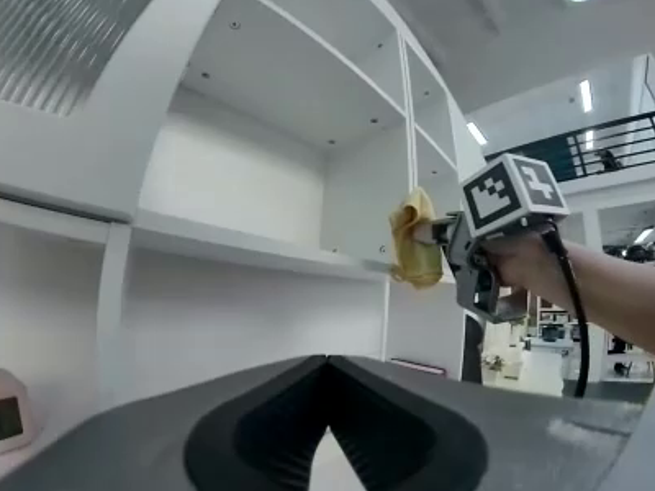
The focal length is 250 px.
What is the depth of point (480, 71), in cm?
307.5
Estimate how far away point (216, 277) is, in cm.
43.9
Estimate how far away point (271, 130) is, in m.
0.531
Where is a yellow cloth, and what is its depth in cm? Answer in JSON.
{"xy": [420, 261], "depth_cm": 34.7}
